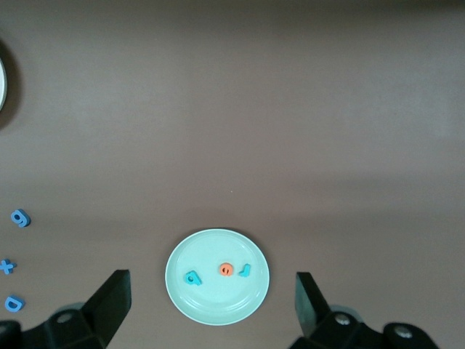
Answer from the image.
1. To get the tool pointing straight at the blue plate located at (215, 294), which way do I go and by how much? Give it in m. Round it. Digits only. Positive means right and up.
(-0.02, -0.22)
2. Going 0.3 meters along the direction the fingers point: short of the blue plate located at (215, 294) still? (yes/no)
Yes
